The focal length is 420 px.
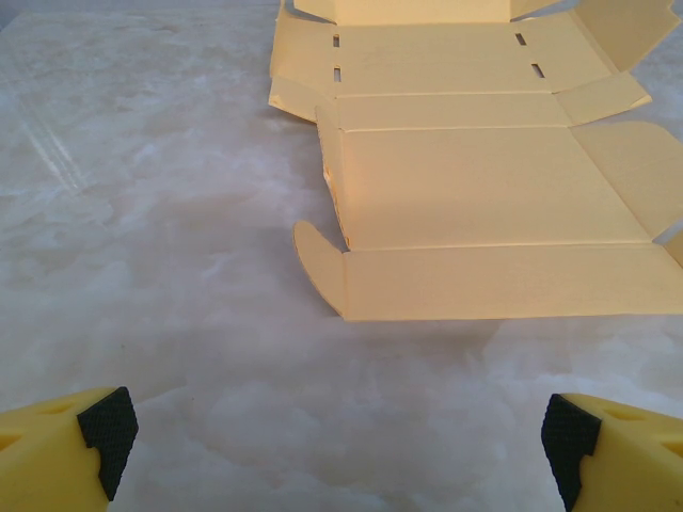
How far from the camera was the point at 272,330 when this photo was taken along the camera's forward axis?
176 mm

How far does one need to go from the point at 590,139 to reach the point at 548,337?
149 millimetres

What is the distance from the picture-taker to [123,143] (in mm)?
259

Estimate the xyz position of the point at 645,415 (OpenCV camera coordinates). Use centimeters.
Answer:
(5.8, 2.9, 7.7)

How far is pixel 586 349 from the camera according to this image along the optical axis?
168mm

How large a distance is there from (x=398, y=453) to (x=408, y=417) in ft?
0.044

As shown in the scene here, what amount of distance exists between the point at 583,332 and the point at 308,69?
0.251 m

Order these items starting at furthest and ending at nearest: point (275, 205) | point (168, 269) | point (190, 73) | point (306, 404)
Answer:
point (190, 73), point (275, 205), point (168, 269), point (306, 404)

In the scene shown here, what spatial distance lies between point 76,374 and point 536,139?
0.270 metres

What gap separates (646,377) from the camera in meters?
0.160

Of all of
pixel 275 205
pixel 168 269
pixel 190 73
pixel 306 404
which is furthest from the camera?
pixel 190 73

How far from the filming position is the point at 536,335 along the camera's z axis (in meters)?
0.172

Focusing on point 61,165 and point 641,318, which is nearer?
point 641,318

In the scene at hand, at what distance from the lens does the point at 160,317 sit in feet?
0.593

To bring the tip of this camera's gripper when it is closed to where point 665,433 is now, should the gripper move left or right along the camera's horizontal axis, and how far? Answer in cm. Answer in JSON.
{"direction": "right", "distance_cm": 5.5}

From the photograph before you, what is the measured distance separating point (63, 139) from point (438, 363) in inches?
10.29

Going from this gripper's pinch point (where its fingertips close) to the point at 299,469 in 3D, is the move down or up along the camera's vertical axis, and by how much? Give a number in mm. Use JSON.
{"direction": "down", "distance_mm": 38}

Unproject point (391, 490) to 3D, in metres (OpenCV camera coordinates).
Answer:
(0.019, 0.076, 0.138)

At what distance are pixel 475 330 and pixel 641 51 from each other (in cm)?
25.5

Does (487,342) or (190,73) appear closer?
(487,342)

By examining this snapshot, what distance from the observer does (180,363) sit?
0.550 ft

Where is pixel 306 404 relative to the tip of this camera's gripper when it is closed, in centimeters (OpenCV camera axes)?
(-1.1, 2.0, 6.3)

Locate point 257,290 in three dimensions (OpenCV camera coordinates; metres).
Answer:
(-0.034, 0.014, 0.189)

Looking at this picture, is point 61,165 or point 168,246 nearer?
point 168,246

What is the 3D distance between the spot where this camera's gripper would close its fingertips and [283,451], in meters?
0.065

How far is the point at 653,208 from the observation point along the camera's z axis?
0.216 metres

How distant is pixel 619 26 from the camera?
304 mm
